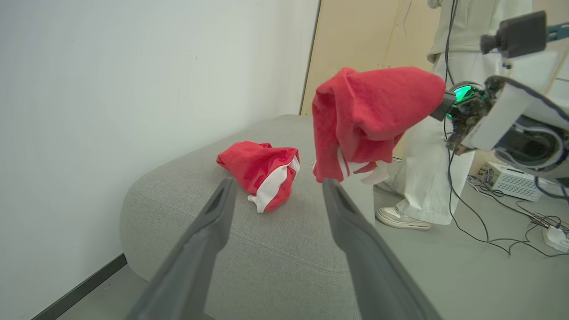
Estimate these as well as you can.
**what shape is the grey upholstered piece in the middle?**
It's a broad, low block with rounded corners.

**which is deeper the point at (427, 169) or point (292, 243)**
The point at (427, 169).

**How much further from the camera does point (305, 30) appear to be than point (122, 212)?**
100.5 cm.

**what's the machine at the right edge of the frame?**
It's a robot arm with cables running along it.

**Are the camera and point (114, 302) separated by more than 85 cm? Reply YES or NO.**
NO.

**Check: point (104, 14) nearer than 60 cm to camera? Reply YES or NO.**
YES.

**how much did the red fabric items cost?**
Can't tell, there's no price visible in the photo.

